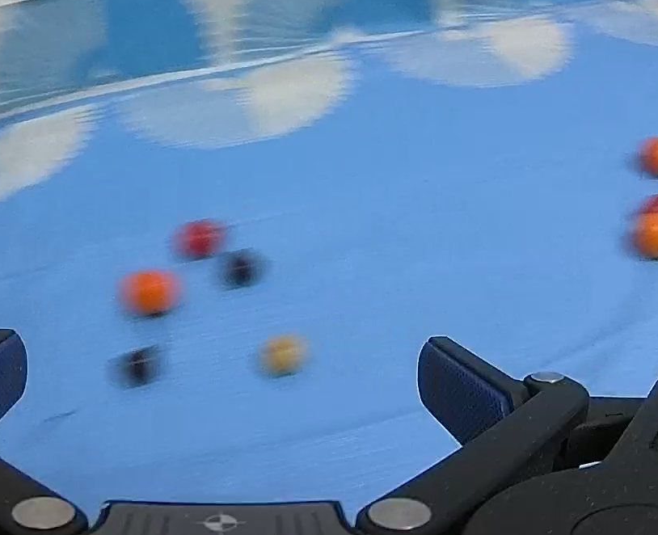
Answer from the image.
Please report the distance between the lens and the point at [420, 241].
0.486 m

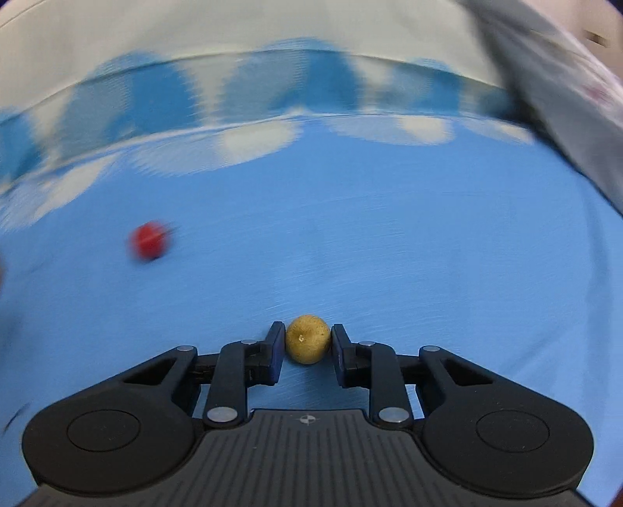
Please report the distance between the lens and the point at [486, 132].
0.509 m

